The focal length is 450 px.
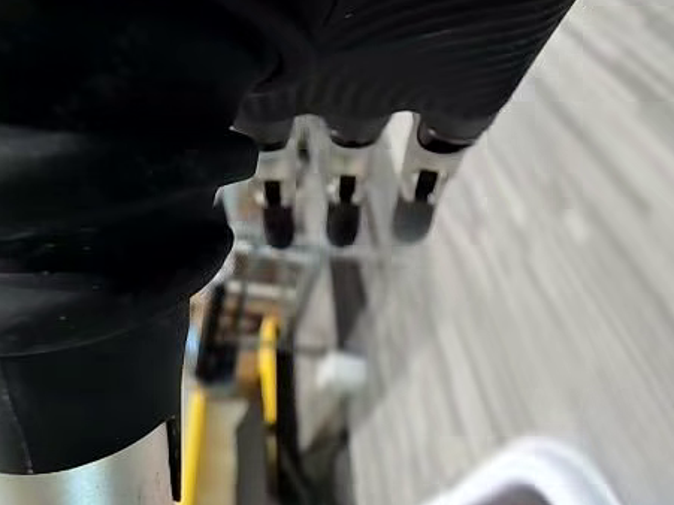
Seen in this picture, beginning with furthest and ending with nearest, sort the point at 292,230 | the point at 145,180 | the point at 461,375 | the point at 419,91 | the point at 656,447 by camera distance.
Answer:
the point at 461,375
the point at 656,447
the point at 292,230
the point at 419,91
the point at 145,180

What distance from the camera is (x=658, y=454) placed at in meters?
0.68

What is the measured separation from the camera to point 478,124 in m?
0.10

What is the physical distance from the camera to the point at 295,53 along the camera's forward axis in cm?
6.7

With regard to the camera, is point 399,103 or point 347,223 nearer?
point 399,103

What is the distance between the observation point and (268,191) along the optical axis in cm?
15.0

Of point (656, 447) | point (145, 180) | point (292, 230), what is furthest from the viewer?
point (656, 447)

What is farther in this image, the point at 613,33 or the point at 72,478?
the point at 613,33

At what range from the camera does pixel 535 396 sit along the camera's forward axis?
895mm

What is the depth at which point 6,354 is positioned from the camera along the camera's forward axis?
0.183ft

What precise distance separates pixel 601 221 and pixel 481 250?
0.29 m

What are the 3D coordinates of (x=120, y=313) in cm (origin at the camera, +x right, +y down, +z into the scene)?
(-3.0, 0.8, 5.9)

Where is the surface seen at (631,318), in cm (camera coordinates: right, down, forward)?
(46.1, 10.8, 76.3)

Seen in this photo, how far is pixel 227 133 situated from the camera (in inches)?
2.59

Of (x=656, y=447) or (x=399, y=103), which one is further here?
(x=656, y=447)

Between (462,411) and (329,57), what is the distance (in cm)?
111.0

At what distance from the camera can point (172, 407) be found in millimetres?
87

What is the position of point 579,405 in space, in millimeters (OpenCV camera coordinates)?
(412, 265, 808)

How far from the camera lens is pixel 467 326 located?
1104mm

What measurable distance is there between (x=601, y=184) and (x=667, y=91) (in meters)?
0.16

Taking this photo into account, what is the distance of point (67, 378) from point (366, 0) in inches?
2.78

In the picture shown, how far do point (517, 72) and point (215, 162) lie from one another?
0.186 ft

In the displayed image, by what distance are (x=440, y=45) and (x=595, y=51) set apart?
3.387 feet
